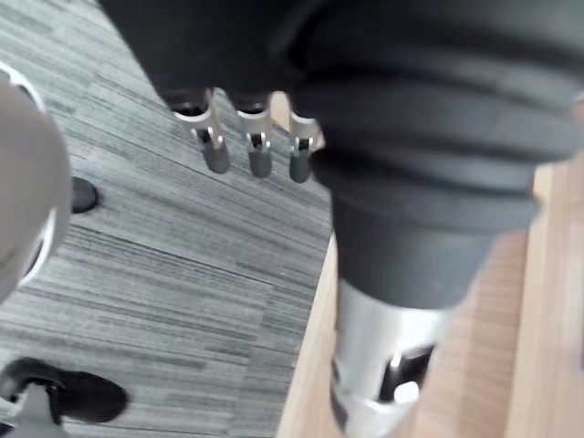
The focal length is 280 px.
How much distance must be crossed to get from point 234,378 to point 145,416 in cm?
16.6

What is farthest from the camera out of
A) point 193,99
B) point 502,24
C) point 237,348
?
point 237,348

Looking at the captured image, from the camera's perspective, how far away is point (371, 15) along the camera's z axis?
0.039 meters

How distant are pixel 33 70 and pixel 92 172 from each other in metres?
0.198

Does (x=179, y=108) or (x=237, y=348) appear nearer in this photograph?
(x=179, y=108)

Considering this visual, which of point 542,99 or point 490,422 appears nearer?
point 542,99

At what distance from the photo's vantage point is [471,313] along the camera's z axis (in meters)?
0.386

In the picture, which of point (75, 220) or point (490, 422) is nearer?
point (490, 422)

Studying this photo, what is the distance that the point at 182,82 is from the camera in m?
0.069

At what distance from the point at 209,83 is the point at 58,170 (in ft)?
0.534

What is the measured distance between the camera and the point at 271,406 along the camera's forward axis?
1.996 ft

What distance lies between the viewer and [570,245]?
1.050 ft

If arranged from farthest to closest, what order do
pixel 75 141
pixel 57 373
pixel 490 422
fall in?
1. pixel 75 141
2. pixel 57 373
3. pixel 490 422

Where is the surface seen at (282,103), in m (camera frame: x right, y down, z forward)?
(-0.035, -0.243, 0.548)

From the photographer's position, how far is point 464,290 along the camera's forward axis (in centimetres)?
6.3

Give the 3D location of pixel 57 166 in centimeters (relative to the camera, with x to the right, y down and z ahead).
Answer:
(-14.8, -3.6, 16.8)

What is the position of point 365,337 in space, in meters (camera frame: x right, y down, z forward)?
(0.016, 0.028, 0.069)

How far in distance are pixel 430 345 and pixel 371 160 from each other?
5.0 centimetres

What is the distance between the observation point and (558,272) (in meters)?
0.301

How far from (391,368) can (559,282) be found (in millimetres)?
346

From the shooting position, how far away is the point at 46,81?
48.1 centimetres

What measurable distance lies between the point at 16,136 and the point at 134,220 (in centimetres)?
42.8

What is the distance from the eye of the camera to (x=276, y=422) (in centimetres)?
61.0
